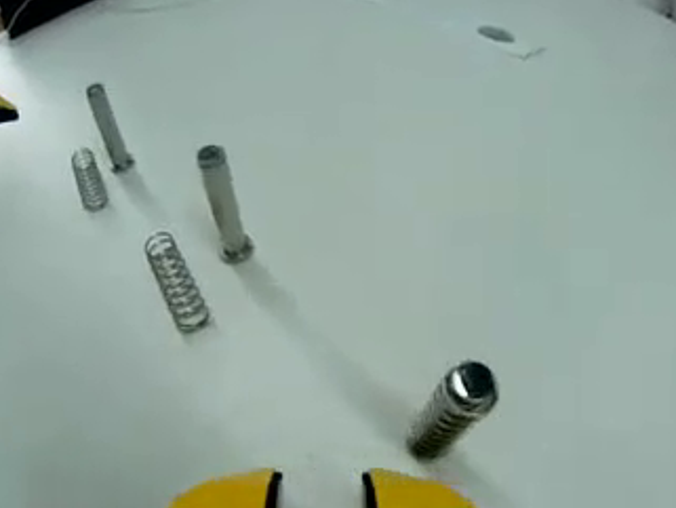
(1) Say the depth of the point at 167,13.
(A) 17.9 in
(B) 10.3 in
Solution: (A)
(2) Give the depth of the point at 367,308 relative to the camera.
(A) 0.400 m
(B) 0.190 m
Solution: (B)
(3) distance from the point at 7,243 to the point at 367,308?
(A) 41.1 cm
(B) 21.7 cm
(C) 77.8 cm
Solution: (B)
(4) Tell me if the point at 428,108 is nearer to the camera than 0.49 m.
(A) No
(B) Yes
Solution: (B)
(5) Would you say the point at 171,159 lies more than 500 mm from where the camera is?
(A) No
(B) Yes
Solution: (A)
